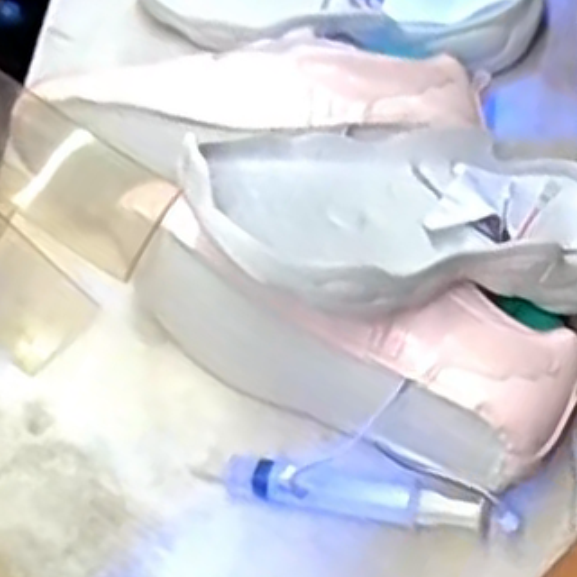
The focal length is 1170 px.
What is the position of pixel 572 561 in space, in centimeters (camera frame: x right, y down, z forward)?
(7.9, 7.6, 32.1)

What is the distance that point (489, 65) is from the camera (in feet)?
1.908

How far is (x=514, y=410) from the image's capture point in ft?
1.477

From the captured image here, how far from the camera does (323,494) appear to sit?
48.7 cm

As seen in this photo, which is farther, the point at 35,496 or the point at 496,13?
the point at 496,13

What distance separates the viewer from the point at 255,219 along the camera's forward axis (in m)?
0.433

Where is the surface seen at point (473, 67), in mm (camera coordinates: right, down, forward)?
(92, -111, 581)

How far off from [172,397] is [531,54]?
10.26 inches

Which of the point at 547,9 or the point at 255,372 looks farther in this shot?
the point at 547,9

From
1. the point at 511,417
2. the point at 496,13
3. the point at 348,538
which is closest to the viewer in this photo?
the point at 511,417

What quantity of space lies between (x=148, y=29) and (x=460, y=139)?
195mm

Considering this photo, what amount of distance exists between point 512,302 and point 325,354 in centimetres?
8.4

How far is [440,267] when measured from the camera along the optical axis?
45.2 cm

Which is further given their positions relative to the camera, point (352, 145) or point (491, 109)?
point (491, 109)

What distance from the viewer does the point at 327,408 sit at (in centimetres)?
50.5

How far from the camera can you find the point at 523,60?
606mm

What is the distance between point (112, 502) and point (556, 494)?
190 millimetres

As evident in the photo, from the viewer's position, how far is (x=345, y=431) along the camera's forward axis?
506 mm

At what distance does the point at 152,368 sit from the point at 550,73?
0.847 ft

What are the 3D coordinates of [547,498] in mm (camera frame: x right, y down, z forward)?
(108, 88, 485)

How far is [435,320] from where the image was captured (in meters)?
0.464

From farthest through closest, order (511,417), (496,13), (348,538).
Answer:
(496,13)
(348,538)
(511,417)

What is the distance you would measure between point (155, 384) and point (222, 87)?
13.8 cm
